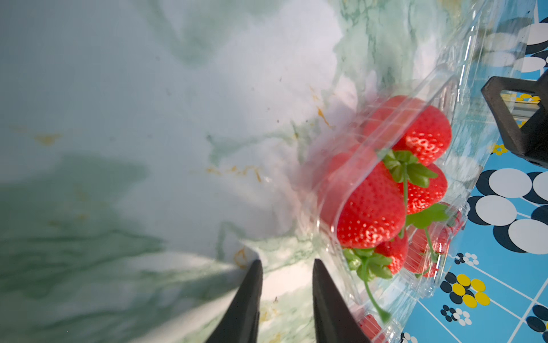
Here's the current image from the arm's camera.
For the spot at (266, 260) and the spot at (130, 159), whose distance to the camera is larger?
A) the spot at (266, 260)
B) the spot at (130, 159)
A) the spot at (266, 260)
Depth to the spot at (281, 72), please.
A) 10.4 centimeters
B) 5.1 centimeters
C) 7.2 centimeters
C) 7.2 centimeters
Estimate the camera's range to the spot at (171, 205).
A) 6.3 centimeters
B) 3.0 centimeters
A) 6.3 centimeters
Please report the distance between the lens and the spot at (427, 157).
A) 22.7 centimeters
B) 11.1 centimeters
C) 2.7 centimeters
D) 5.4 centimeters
B) 11.1 centimeters
